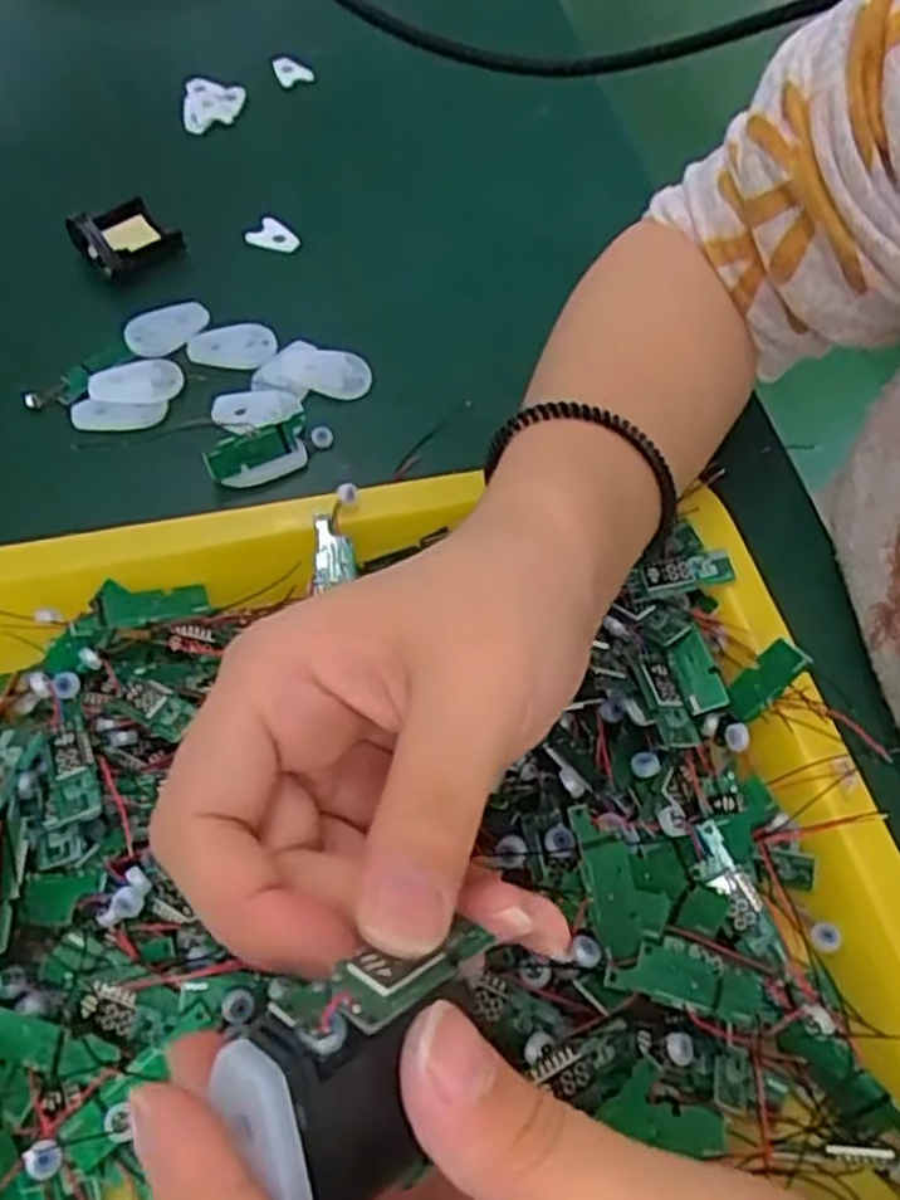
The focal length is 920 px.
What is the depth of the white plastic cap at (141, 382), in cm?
36.6
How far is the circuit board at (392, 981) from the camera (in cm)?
14.6
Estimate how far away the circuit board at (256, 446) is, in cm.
35.0
